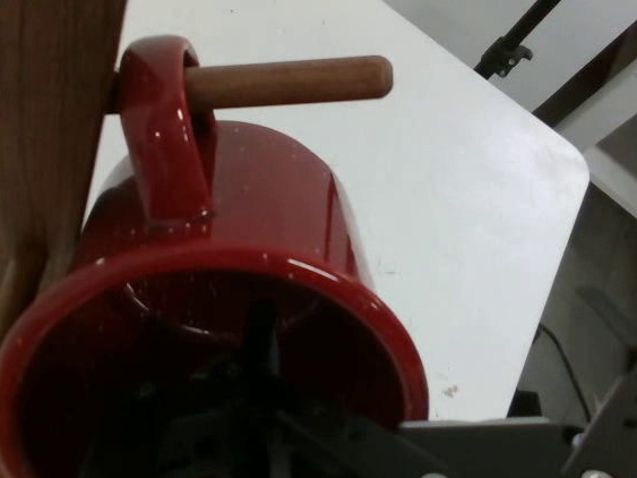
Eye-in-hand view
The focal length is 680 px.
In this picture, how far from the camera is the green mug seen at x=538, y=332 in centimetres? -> Not in frame.
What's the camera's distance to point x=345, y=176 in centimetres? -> 51.9 centimetres.
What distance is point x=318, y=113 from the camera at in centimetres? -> 53.4 centimetres.
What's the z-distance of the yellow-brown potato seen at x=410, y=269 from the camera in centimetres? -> Not in this picture.
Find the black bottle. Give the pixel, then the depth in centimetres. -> Can't see any black bottle.
